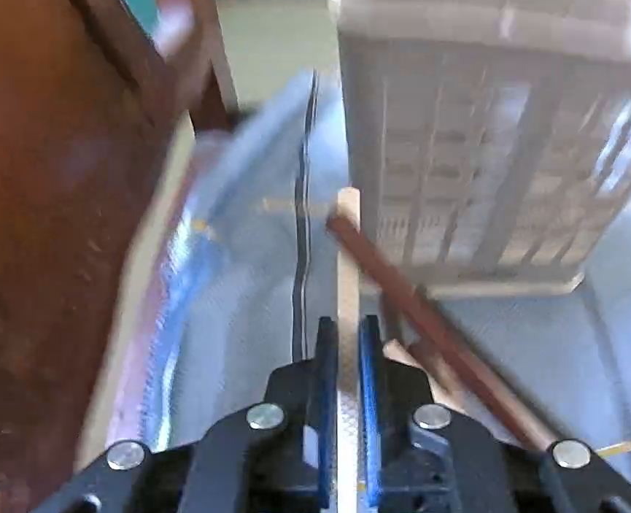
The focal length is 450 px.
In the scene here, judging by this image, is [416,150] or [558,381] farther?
[558,381]

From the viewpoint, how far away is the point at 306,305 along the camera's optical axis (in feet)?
0.732

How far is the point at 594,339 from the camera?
203mm

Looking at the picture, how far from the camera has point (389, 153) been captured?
0.160 m

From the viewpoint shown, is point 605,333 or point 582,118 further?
point 605,333

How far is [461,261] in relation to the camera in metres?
0.212

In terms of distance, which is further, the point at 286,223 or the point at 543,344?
the point at 286,223

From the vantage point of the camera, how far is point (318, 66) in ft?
3.843

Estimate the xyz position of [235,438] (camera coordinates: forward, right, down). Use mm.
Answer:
(72, -14, 31)

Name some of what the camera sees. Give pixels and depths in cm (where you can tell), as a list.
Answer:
- white slotted utensil basket (511,142): 15.0 cm
- cream chopstick (346,252)
- brown chopstick (427,314)

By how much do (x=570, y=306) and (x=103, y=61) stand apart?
26.6 cm

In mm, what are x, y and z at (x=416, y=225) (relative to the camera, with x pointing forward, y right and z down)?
(192, 44, -14)

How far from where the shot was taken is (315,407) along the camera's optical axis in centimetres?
7.9

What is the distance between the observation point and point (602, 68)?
11.7 centimetres

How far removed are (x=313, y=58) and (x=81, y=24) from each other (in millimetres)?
1148

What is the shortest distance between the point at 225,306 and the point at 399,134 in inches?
4.75

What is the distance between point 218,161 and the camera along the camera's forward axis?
279 millimetres

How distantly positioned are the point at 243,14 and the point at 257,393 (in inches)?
59.87
